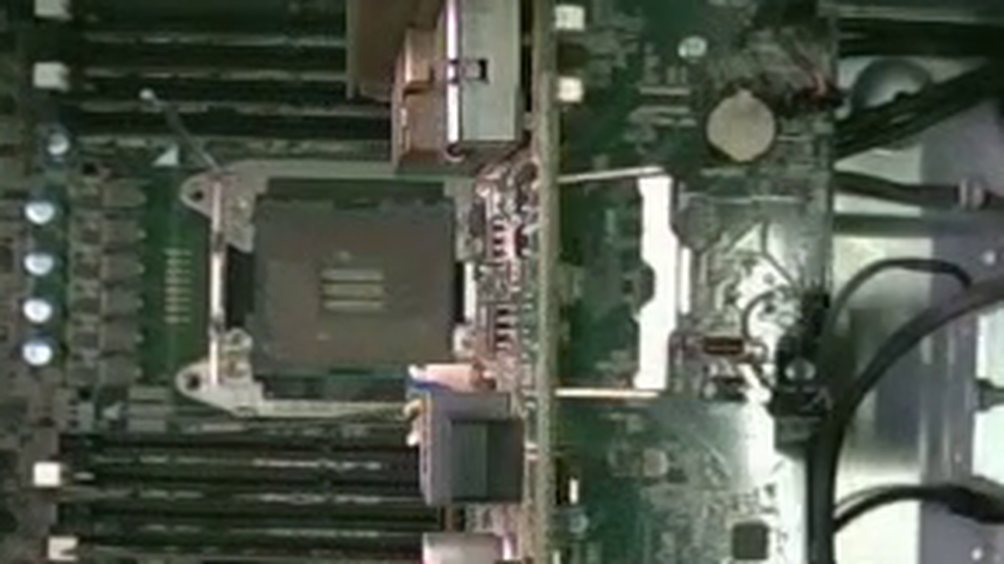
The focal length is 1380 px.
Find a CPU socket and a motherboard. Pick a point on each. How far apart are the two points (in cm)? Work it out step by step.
CPU socket: pixel (337, 257), depth ≈ 40.7 cm
Motherboard: pixel (176, 334), depth ≈ 40.9 cm
Gap in the image plane ≈ 5.3 cm
Depth gap = 40.9 − 40.7 = 0.2 cm
Straight-line distance = √(gap in the image plane² + depth gap²) = √(5.3² + 0.2²) = 5.3 cm
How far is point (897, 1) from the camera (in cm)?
41.1
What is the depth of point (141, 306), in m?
0.41
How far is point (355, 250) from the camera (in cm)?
40.7
